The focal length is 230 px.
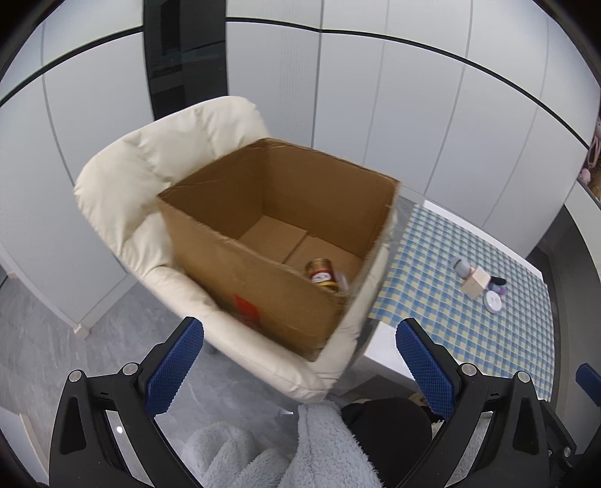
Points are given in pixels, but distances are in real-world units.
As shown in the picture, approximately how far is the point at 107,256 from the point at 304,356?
2.929ft

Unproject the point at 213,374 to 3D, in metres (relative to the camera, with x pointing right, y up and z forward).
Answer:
(-0.301, -0.423, 0.697)

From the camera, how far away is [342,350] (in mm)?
397

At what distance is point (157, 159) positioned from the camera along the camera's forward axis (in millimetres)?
382

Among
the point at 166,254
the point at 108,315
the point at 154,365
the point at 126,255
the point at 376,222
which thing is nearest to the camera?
the point at 154,365

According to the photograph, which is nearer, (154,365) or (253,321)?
(154,365)

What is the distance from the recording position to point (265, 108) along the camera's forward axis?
1.064 metres

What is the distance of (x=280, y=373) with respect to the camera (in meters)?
0.251

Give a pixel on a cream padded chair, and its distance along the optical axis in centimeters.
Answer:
(123, 180), 31.2 centimeters

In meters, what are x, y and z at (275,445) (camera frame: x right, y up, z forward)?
(-0.076, -0.609, 0.552)

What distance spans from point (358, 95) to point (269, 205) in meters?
1.151

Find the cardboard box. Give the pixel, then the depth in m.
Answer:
(277, 240), 0.540 m

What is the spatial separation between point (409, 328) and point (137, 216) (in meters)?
0.436

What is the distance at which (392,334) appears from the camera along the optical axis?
36.3 centimetres

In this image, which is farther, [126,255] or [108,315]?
[108,315]

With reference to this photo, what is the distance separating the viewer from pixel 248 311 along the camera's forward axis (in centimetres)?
34.7

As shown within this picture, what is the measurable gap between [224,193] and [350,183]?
245mm

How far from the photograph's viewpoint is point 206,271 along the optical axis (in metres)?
0.333

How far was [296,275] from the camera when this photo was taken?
8.44 inches
